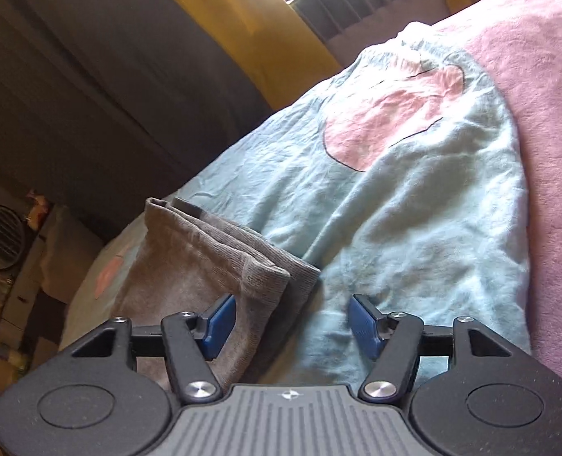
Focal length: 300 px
Query: How far back from the lens is the spot at pixel (186, 14), in millimeters? Return JSON.
Result: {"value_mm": 720}
Query: What depth would a depth sensor at the camera report for the spot at pixel (289, 45), in millimeters? Return JSON.
Result: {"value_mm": 828}
Query: Find the real distance, not the image one, between the spot at pixel (332, 262) and the spot at pixel (478, 259). I need it in millimeters. Return JSON.
Result: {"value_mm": 77}
Query: What's the distance from my viewpoint to the spot at pixel (332, 262), in millimeters? Return JSON.
Result: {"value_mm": 158}
Query: How far from the camera would you say the spot at pixel (165, 451) is, in millimeters? Return JSON.
Result: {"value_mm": 38}
Query: What distance is the spot at pixel (478, 259) from the camera at, in millimeters? Return JSON.
Result: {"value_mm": 97}
Query: Between the spot at pixel (348, 274) and the spot at pixel (115, 210), which is nearer the lens? Return JSON.
Result: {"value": "spot at pixel (348, 274)"}
